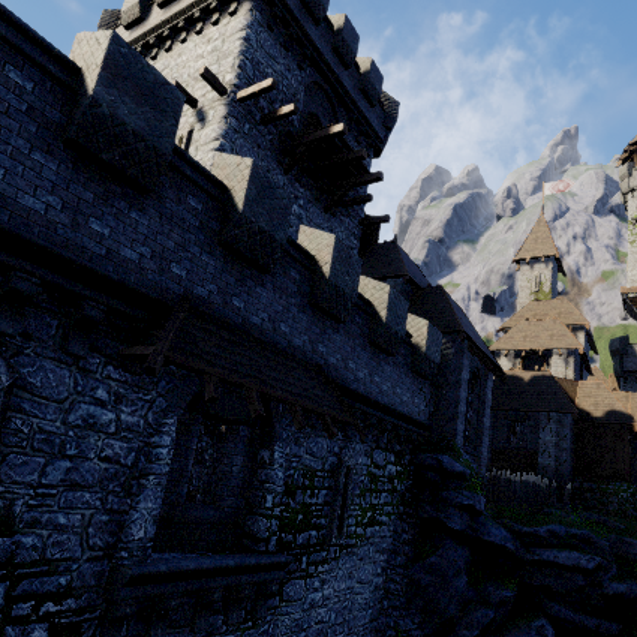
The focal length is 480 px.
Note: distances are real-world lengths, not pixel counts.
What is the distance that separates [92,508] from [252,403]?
10.1 ft

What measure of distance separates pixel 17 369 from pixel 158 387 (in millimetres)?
2285

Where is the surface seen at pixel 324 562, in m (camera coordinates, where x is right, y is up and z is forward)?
(0.17, -6.64, 12.31)

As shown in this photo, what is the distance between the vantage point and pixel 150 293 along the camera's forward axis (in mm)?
8304

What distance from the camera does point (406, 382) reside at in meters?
16.1

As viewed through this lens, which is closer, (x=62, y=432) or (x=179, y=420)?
(x=62, y=432)

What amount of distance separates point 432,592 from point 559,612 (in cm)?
641

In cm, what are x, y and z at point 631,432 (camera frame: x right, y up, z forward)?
(2088, -762, 2995)

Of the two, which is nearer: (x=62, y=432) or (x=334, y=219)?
(x=62, y=432)

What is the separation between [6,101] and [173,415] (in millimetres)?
5202

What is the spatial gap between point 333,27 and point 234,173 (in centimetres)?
1790

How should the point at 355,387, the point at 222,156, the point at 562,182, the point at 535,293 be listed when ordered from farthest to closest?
the point at 562,182 > the point at 535,293 > the point at 355,387 > the point at 222,156

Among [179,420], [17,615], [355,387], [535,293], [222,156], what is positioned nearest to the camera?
[17,615]

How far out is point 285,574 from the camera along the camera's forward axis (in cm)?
1032

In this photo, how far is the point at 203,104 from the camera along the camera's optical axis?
19.9 metres

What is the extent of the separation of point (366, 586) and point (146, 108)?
13570 mm

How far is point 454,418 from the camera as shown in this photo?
20.2m

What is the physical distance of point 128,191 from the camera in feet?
27.0

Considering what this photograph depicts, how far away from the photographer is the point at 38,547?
689cm

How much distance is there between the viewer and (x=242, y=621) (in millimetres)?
9814

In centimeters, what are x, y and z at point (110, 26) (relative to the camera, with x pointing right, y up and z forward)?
(-1023, 1428, 2648)

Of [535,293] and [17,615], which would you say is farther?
[535,293]

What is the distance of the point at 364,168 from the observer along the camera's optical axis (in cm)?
2229
